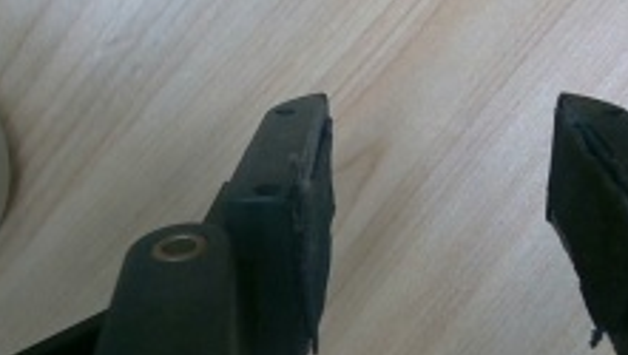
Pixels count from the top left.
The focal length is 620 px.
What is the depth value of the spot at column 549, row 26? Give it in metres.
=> I'd say 0.151 metres.
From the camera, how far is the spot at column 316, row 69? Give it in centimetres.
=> Approximately 15.3 centimetres.
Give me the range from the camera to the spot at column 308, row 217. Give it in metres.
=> Approximately 0.089 metres.
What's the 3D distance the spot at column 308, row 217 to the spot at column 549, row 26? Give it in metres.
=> Roughly 0.098 metres.
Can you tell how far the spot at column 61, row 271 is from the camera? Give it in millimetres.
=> Roughly 154 millimetres from the viewpoint.
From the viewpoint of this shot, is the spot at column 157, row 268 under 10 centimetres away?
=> Yes
